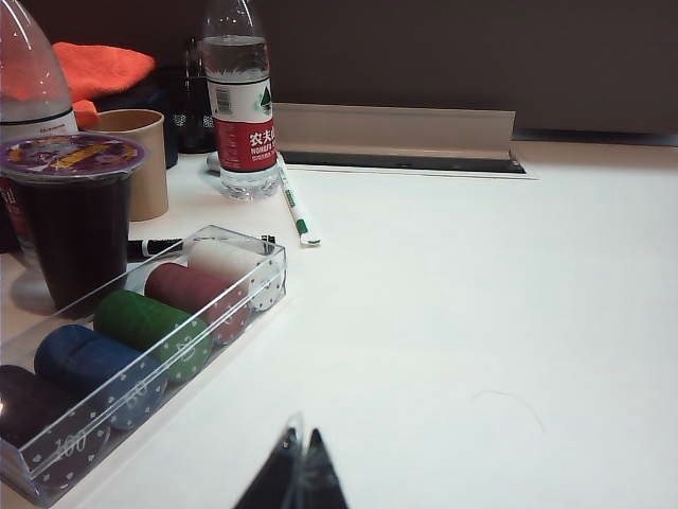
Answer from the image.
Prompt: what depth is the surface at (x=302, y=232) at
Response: 45.9 cm

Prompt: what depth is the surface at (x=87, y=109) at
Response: 45.1 cm

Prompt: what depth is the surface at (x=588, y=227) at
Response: 49.0 cm

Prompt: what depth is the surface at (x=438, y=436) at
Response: 26.8 cm

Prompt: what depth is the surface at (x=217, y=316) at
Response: 30.9 cm

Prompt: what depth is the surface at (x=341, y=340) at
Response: 33.5 cm

